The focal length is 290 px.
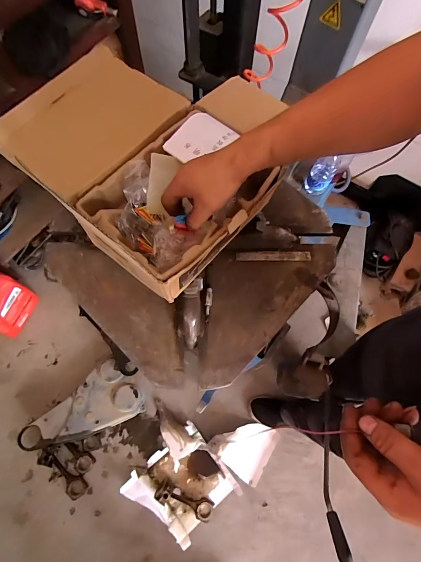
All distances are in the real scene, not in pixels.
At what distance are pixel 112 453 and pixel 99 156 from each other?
1031mm

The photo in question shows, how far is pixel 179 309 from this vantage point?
0.56 metres

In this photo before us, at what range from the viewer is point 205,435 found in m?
1.09

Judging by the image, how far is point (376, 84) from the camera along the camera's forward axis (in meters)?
0.29

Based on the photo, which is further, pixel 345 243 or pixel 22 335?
pixel 22 335

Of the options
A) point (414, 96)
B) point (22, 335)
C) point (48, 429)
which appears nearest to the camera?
point (414, 96)

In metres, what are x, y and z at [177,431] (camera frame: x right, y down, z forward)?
(-0.123, 0.559, 1.100)

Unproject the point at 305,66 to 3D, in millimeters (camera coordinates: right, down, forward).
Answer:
(231, -519, 715)

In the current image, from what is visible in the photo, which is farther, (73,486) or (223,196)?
(73,486)

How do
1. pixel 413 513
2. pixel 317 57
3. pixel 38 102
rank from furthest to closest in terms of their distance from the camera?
pixel 317 57
pixel 38 102
pixel 413 513

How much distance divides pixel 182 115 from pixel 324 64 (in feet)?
1.47

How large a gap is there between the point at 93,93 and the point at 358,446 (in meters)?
0.70

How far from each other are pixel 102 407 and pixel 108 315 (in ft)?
2.29

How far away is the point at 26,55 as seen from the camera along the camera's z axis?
852 millimetres

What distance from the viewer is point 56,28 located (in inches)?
35.49

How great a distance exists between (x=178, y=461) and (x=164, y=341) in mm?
766

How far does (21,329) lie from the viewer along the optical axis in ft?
4.02

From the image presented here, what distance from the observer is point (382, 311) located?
129.4cm

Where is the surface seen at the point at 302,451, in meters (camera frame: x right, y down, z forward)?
(0.344, 0.638, 1.106)

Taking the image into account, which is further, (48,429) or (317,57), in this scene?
(48,429)

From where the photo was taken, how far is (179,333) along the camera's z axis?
544 mm

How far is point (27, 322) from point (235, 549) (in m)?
1.19

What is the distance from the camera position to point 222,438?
105.7 centimetres
